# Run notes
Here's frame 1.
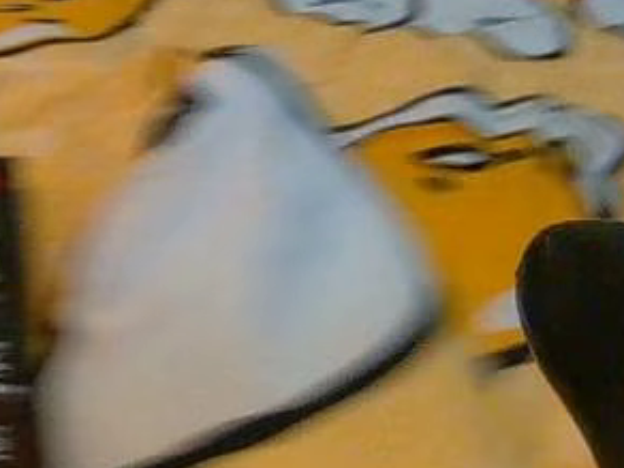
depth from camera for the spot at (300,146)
Approximately 20.8 centimetres.
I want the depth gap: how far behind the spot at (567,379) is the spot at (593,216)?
Approximately 21.6 centimetres.
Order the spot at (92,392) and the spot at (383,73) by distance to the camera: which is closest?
The spot at (92,392).
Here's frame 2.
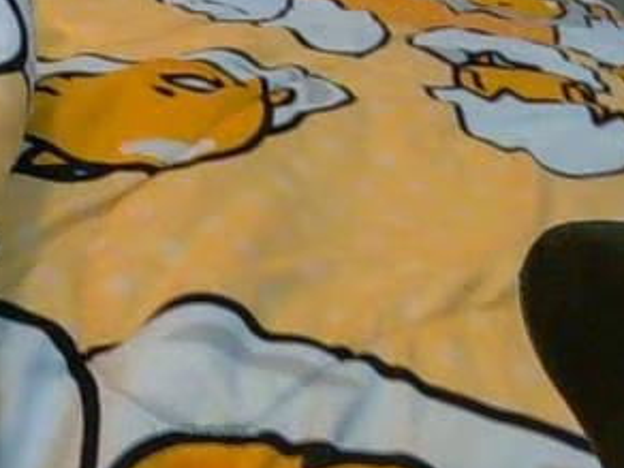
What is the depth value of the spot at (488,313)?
Approximately 35.0 centimetres.
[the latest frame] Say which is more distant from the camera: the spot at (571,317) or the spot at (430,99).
The spot at (430,99).
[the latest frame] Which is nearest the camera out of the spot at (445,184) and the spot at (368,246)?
The spot at (368,246).
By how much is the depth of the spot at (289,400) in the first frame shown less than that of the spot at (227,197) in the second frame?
20.0 centimetres.
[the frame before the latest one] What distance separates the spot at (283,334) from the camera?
Approximately 17.0 centimetres.
